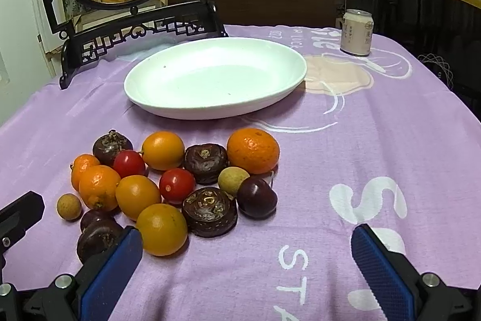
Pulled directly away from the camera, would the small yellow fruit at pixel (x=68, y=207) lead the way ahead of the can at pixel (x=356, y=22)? no
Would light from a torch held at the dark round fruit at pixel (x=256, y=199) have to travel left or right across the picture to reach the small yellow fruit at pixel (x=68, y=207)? left
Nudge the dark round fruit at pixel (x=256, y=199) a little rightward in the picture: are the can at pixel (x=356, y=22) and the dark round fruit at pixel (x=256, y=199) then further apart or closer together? closer together
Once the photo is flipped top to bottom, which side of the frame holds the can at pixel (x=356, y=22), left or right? right
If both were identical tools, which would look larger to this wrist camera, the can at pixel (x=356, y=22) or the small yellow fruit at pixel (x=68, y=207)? the small yellow fruit
